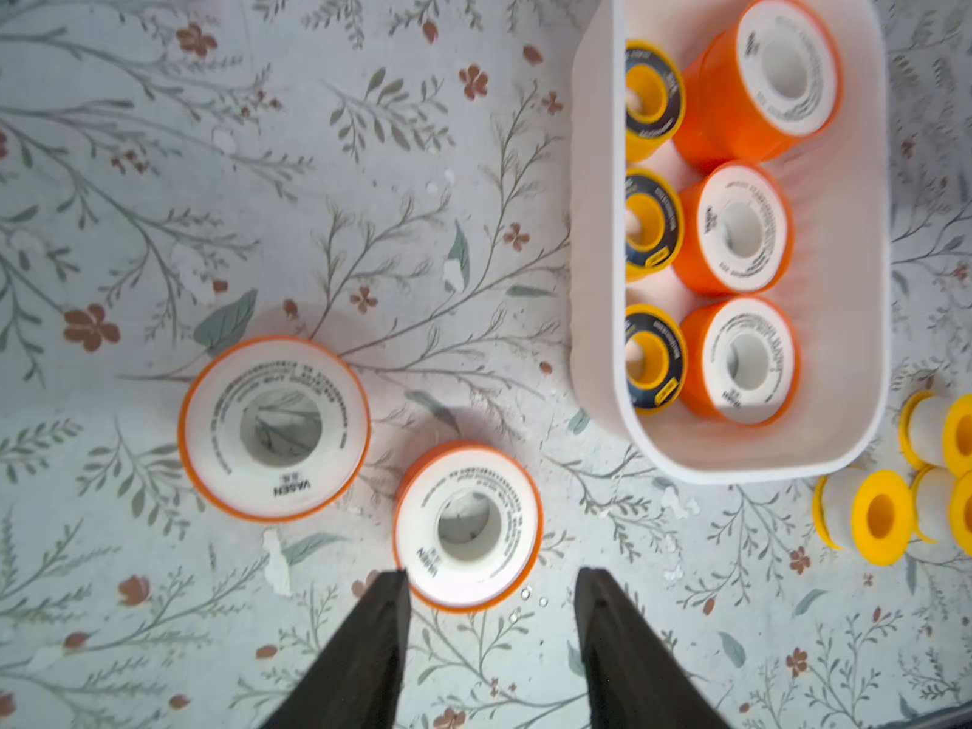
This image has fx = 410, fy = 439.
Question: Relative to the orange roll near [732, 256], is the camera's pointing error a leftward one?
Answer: yes

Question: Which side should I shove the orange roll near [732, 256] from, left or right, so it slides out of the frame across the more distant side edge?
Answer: right

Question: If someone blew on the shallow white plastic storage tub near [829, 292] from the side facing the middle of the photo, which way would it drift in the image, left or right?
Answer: right

